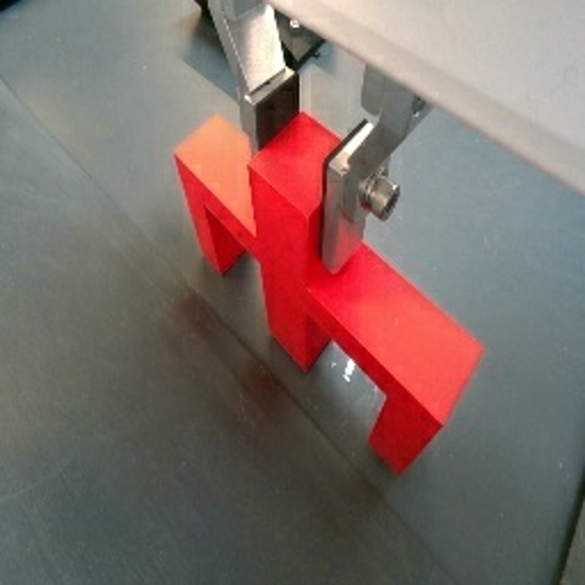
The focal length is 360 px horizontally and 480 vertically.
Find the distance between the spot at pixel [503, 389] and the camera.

20.4 centimeters.

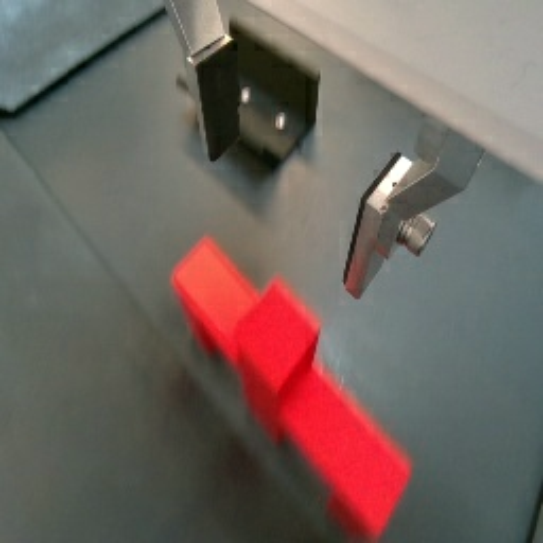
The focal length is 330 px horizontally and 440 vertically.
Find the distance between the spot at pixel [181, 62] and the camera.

41.7 centimeters.

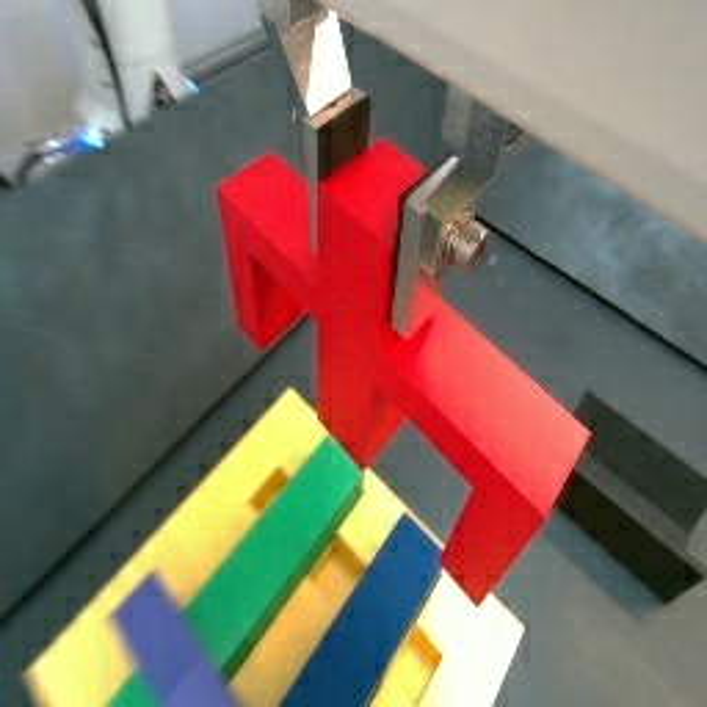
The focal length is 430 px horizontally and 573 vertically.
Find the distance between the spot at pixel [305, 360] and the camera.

47.1 centimeters.

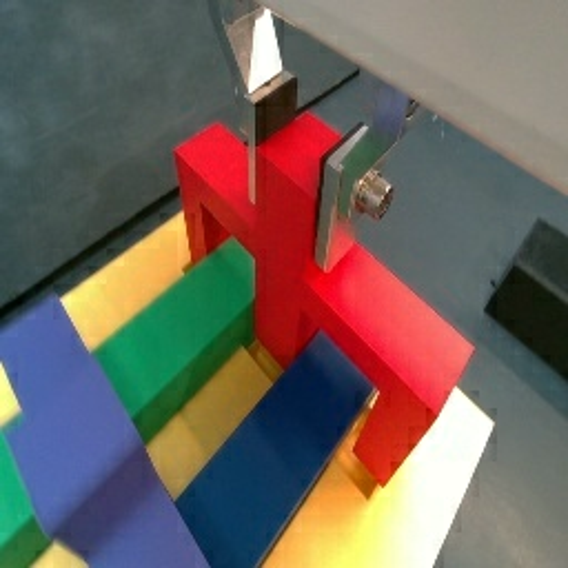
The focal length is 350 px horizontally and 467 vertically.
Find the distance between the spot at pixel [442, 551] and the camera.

21.6 centimeters.

